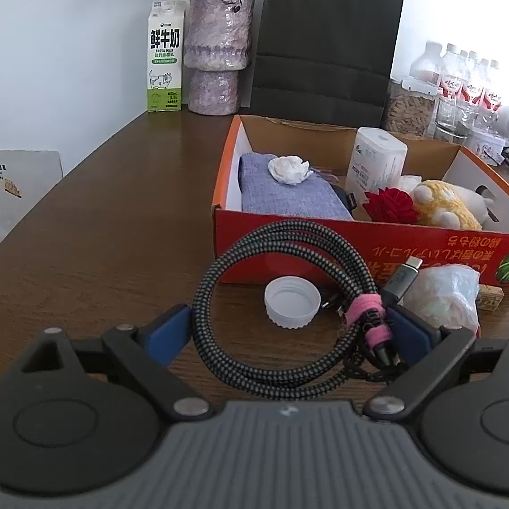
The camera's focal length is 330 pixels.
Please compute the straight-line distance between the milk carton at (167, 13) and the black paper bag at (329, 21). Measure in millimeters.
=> 314 mm
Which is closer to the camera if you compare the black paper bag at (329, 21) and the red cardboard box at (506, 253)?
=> the red cardboard box
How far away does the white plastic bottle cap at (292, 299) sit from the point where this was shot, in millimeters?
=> 240 mm
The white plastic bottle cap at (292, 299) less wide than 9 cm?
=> yes
